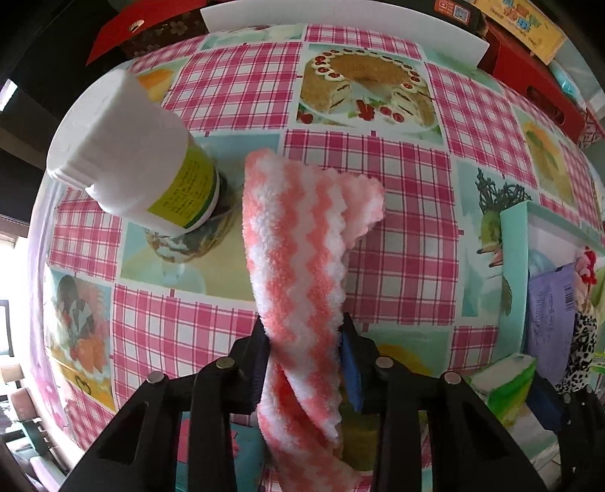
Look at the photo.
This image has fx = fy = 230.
Prompt: From the camera, how far is the fluffy pink-and-white zigzag cloth located at x=299, y=242, in meters? Round it.
Response: 0.10

Prompt: From the camera, how far is pixel x=245, y=410, in meters? Round it.
Response: 0.06

Prompt: From the camera, how far is pixel x=266, y=251, in meters? Round it.
Response: 0.10

Prompt: From the camera, how far is pixel x=202, y=211, in meters? Round it.
Response: 0.12

Prompt: From the camera, how far is pixel x=141, y=298, in meters? Round it.
Response: 0.13

Prompt: From the camera, how far is pixel x=152, y=173, in meters? Round it.
Response: 0.07

Prompt: distance pixel x=254, y=193 and the fluffy pink-and-white zigzag cloth located at x=299, y=242
(Unit: meters) Round it.
Response: 0.03

Prompt: Measure pixel x=202, y=211 to pixel x=141, y=298, straight line. (Unit: meters) Round it.
Response: 0.08

